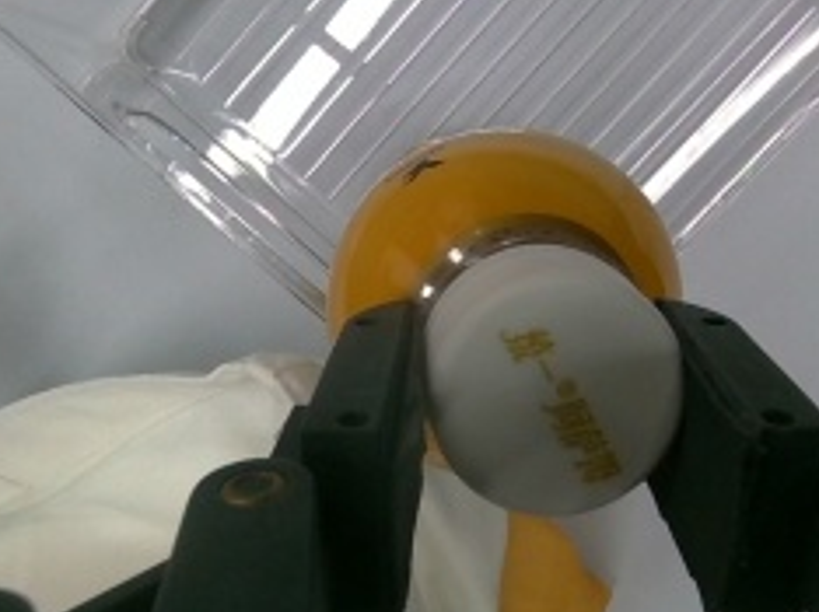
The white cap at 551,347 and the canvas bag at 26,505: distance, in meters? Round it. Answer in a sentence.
The 3D distance between the white cap at 551,347 and the canvas bag at 26,505 comes to 0.20 m.
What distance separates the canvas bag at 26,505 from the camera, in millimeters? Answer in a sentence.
The canvas bag at 26,505 has a depth from the camera of 224 mm.
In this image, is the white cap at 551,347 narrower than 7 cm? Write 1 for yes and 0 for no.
1
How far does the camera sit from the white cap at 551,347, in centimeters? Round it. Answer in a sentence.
The white cap at 551,347 has a depth from the camera of 9 cm.
